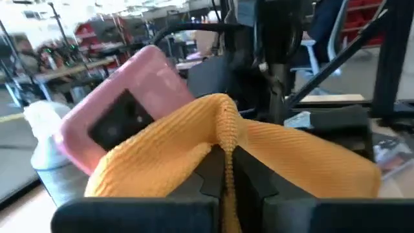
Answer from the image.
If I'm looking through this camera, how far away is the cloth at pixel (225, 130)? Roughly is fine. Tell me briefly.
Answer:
0.10 meters.
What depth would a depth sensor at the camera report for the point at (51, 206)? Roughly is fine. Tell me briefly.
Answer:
0.40 meters or so.
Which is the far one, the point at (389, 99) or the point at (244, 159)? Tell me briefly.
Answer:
I think the point at (389, 99).
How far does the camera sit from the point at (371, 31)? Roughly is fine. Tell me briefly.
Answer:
I'd say 0.46 meters.
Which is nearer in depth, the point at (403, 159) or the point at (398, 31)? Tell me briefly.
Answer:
The nearer one is the point at (403, 159).
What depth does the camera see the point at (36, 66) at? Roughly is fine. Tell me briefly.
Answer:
Roughly 3.12 meters from the viewpoint.
